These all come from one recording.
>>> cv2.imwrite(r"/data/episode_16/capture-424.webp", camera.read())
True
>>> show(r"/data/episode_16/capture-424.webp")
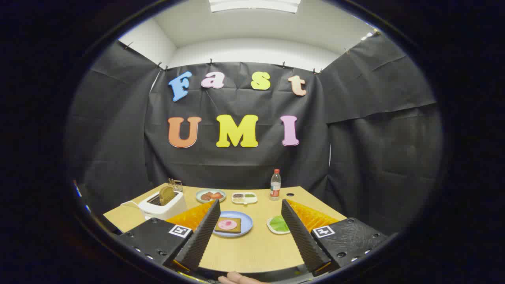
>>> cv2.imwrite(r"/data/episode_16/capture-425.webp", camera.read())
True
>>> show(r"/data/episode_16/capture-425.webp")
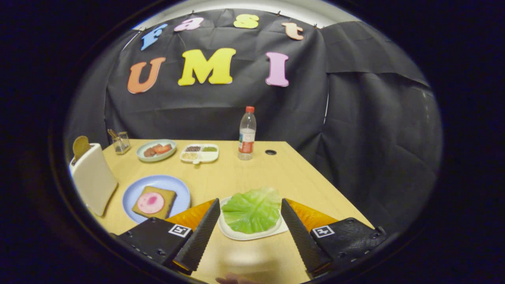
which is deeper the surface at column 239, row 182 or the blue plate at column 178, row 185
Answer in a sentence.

For the surface at column 239, row 182 versus the blue plate at column 178, row 185, the deeper object is the surface at column 239, row 182.

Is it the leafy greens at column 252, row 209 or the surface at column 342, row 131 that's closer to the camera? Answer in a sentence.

Comparing the leafy greens at column 252, row 209 with the surface at column 342, row 131, the nearer to the camera is the leafy greens at column 252, row 209.

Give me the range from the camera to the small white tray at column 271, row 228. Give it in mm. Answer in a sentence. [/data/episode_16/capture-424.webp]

The depth of the small white tray at column 271, row 228 is 404 millimeters.

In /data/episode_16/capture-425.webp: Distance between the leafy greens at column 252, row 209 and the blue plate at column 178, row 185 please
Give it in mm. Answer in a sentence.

The segment joining the leafy greens at column 252, row 209 and the blue plate at column 178, row 185 has a length of 205 millimeters.

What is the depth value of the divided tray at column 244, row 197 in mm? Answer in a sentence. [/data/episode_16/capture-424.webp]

The distance from the camera to the divided tray at column 244, row 197 is 737 millimeters.

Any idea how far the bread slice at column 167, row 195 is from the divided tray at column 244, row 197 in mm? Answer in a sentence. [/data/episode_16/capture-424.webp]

Measured point to point, the bread slice at column 167, row 195 and the divided tray at column 244, row 197 are 507 millimeters apart.

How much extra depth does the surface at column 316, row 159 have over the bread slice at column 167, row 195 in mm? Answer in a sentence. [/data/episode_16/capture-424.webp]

Relative to the bread slice at column 167, row 195, the surface at column 316, row 159 is further back by 775 millimeters.

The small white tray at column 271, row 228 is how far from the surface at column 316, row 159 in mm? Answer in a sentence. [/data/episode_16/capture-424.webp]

From the surface at column 316, row 159 to the small white tray at column 271, row 228 it is 896 millimeters.

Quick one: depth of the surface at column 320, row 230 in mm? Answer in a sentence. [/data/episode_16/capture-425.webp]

Measured from the camera, the surface at column 320, row 230 is 60 millimeters away.

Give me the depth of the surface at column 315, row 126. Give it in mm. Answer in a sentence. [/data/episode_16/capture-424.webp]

The camera sees the surface at column 315, row 126 at a depth of 1109 millimeters.

